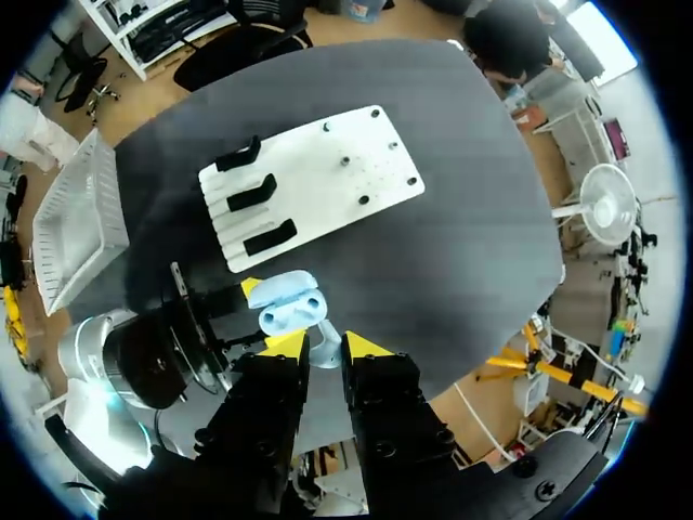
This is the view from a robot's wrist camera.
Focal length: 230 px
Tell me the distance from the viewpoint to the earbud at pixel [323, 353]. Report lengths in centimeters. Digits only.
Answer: 11.0
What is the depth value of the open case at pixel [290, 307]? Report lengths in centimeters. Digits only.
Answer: 15.1
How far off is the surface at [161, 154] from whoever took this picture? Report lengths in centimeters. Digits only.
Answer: 27.8
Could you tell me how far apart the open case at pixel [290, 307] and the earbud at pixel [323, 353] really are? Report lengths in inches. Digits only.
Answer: 1.9
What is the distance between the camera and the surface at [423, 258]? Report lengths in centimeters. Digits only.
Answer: 31.7
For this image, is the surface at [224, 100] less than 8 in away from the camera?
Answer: Nope.
